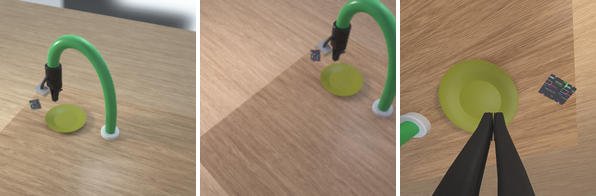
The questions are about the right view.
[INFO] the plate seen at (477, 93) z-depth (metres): 0.200
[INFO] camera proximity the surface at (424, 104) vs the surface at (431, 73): surface at (431, 73)
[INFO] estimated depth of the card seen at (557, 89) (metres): 0.195
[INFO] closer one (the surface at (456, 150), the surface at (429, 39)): surface at (429, 39)
